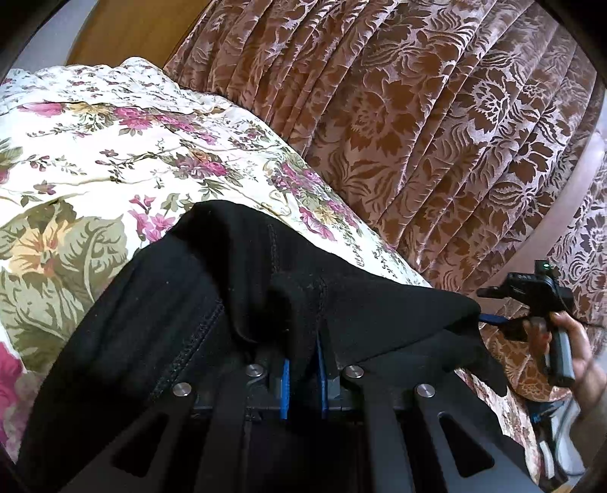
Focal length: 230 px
Does the photo show a brown patterned curtain?
yes
Please give distance of the spot at (415,240) from the spot at (294,63). Give it in centimetres.
49.0 cm
